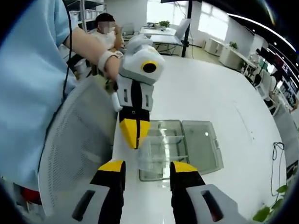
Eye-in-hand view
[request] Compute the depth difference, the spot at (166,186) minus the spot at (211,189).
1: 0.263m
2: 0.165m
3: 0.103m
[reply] 2
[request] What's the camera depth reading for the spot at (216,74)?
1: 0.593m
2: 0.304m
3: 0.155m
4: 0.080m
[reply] 1
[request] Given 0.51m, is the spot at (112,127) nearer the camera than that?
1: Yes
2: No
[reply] 1
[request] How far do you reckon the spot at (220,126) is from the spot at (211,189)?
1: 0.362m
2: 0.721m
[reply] 1
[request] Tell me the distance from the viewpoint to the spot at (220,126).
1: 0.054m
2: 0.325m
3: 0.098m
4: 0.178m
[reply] 2
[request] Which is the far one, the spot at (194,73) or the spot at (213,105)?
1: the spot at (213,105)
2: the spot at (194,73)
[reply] 2
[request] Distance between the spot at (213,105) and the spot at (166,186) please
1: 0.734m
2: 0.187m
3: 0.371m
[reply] 3
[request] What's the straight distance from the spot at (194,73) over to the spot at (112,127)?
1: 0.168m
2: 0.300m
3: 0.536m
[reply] 3
